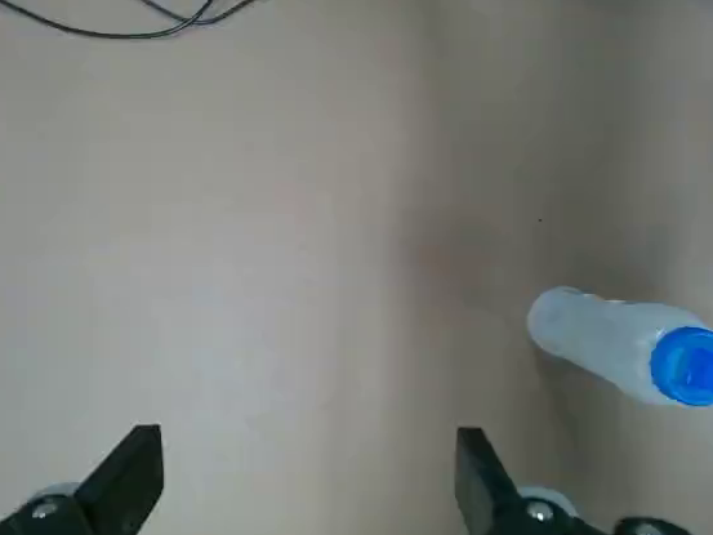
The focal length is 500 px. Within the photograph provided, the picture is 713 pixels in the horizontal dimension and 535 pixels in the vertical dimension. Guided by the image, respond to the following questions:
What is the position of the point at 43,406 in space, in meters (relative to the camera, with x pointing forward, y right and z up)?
(0.612, -0.397, -0.176)

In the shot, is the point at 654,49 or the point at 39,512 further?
the point at 654,49

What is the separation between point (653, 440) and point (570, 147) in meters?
0.395

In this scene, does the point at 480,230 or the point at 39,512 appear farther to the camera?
the point at 480,230

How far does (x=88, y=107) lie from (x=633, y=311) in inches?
25.39

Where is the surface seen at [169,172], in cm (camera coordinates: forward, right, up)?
(61.1, -23.2, 11.8)

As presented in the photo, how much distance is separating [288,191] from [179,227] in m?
0.142

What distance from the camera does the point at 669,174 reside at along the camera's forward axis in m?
0.643

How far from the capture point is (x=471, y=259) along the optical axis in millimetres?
635

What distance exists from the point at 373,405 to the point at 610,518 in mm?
349

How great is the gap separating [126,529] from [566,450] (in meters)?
0.653

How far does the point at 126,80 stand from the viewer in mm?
604

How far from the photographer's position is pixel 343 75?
61.8 cm

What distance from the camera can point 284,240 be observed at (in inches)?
24.49

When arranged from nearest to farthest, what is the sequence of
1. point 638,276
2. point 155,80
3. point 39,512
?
point 39,512 < point 155,80 < point 638,276

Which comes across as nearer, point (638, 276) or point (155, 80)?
point (155, 80)

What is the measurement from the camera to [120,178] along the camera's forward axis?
0.608 metres

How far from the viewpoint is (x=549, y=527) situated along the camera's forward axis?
92 millimetres

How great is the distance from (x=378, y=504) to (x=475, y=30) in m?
0.612

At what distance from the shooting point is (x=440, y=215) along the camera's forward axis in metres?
0.631

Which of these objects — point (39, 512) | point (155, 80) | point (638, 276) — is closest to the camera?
point (39, 512)

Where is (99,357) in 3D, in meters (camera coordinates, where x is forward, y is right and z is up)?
(0.615, -0.324, -0.114)

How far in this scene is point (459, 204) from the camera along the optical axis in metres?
0.632
